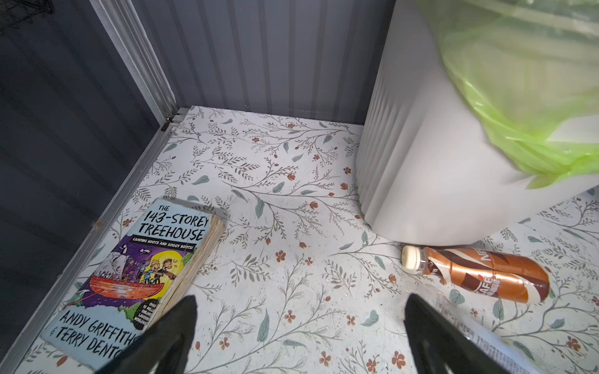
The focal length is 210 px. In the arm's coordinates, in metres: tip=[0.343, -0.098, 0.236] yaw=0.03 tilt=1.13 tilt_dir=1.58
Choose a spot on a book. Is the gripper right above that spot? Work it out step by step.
Book: at (145, 265)
Going straight down, the gripper lands at: (291, 344)
Gap right in the picture ≈ -0.204 m
Gap up in the picture ≈ 0.084 m
Picture right, in the arm's axes = (cos(yaw), sin(yaw)) = (cos(0.03), sin(0.03)) = (1.000, 0.030)
Picture up, in the arm's axes = (-sin(yaw), cos(yaw)) = (-0.030, 1.000)
Move = gap right × picture right + gap up × picture up = -0.204 × (1.000, 0.030) + 0.084 × (-0.030, 1.000) = (-0.207, 0.078) m
New position = tip + move = (0.343, -0.098) + (-0.207, 0.078) = (0.136, -0.020) m
Distance to move = √((-0.207)² + 0.078²) = 0.221 m
Lined up (within 0.02 m)? 0.221 ≥ 0.02, so no
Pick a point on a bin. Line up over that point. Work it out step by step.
Bin: at (421, 162)
Going straight down, the gripper lands at: (291, 344)
Gap right in the picture ≈ 0.122 m
Gap up in the picture ≈ 0.125 m
Picture right, in the arm's axes = (cos(yaw), sin(yaw)) = (cos(0.03), sin(0.03)) = (1.000, 0.030)
Picture up, in the arm's axes = (-sin(yaw), cos(yaw)) = (-0.030, 1.000)
Move = gap right × picture right + gap up × picture up = 0.122 × (1.000, 0.030) + 0.125 × (-0.030, 1.000) = (0.118, 0.129) m
New position = tip + move = (0.343, -0.098) + (0.118, 0.129) = (0.461, 0.031) m
Distance to move = √(0.118² + 0.129²) = 0.175 m
Lined up before the move (within 0.02 m)? 0.175 ≥ 0.02, so no
